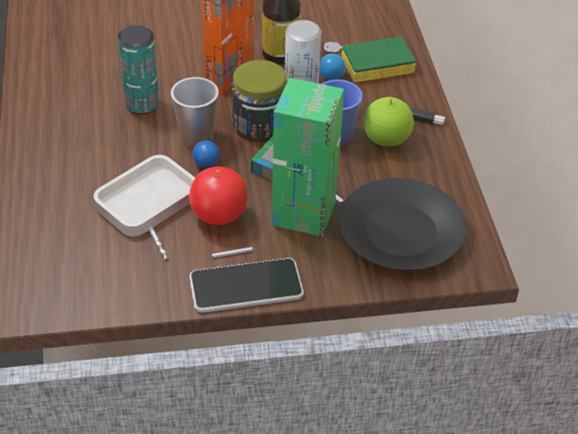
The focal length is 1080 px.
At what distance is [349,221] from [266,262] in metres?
0.137

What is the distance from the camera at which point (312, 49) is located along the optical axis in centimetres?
161.0

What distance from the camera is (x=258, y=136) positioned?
63.87 inches

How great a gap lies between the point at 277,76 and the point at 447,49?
178.5 centimetres

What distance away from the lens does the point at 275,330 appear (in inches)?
98.86

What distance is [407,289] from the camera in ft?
4.713

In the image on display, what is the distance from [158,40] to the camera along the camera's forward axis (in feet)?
5.921

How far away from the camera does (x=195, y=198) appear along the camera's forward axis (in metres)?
1.471

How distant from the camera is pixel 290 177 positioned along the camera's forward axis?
1.437 m

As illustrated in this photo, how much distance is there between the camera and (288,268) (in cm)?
144.6

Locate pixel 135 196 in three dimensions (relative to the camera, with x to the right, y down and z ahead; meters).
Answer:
(-0.219, -0.029, 1.542)

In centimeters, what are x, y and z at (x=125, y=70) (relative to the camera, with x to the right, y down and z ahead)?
(-24.4, -21.8, 161.5)

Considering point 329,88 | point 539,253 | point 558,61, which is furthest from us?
point 558,61

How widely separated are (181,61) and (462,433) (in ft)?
2.745

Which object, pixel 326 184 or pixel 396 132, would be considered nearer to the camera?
pixel 326 184

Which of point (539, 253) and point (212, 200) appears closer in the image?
point (212, 200)

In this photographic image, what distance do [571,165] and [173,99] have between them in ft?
5.429
